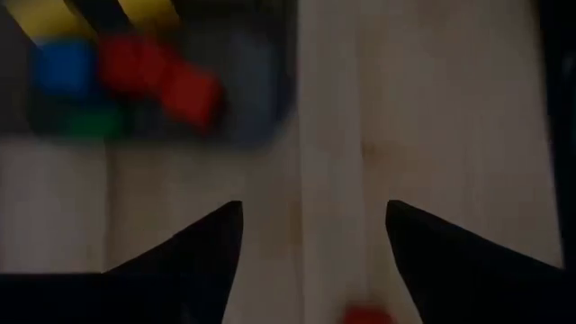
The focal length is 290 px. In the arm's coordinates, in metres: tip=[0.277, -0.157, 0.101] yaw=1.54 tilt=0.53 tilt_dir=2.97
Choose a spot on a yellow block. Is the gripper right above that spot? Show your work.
Yellow block: pixel (47, 19)
Spot straight below the gripper: (293, 215)
Gap right in the picture ≈ -0.154 m
Gap up in the picture ≈ 0.118 m
Picture right, in the arm's axes = (cos(yaw), sin(yaw)) = (cos(1.54), sin(1.54)) = (0.031, 1.000)
Picture up, in the arm's axes = (-sin(yaw), cos(yaw)) = (-1.000, 0.031)
Move = gap right × picture right + gap up × picture up = -0.154 × (0.031, 1.000) + 0.118 × (-1.000, 0.031) = (-0.123, -0.150) m
Target = tip + move = (0.277, -0.157) + (-0.123, -0.150) = (0.154, -0.307) m
Length of the move = √((-0.123)² + (-0.150)²) = 0.194 m
Lined up (within 0.02 m)? 0.194 ≥ 0.02, so no
